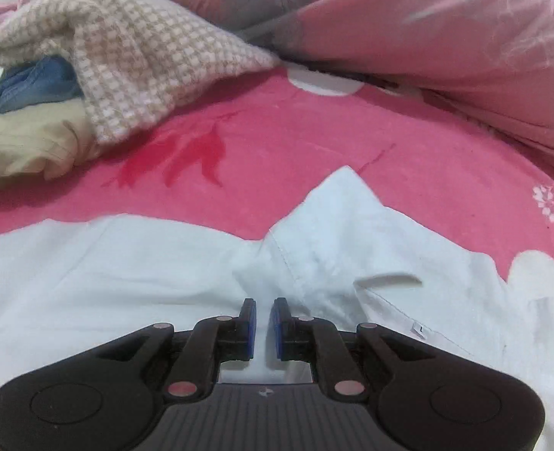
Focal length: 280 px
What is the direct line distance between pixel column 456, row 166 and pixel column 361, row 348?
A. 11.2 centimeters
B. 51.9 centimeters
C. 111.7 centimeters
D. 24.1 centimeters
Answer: D
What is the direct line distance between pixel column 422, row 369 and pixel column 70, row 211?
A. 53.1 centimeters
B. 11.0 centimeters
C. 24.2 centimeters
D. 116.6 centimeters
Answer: C
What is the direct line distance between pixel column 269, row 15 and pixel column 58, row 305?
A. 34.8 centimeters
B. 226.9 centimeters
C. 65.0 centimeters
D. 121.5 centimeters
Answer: A
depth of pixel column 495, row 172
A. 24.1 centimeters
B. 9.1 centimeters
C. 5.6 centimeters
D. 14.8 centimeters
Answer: A
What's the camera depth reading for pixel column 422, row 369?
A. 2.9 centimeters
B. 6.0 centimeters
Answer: B
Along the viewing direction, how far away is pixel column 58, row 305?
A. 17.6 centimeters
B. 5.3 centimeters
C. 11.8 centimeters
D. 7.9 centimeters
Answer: C
